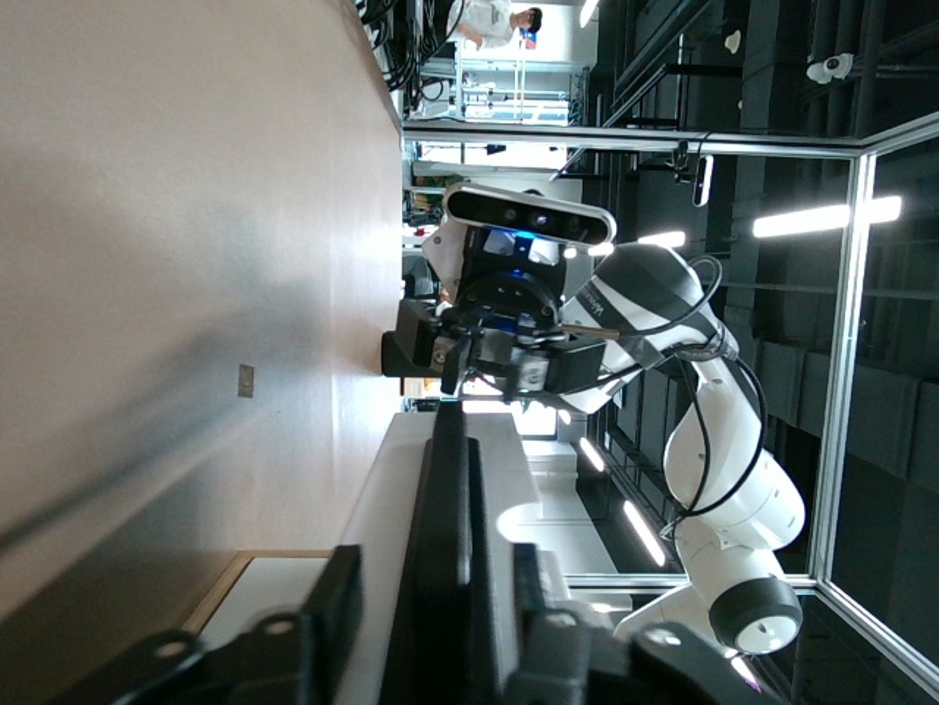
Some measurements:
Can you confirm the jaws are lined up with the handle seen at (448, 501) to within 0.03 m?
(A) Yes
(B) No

A

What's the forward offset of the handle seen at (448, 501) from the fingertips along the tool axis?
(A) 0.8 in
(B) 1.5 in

A

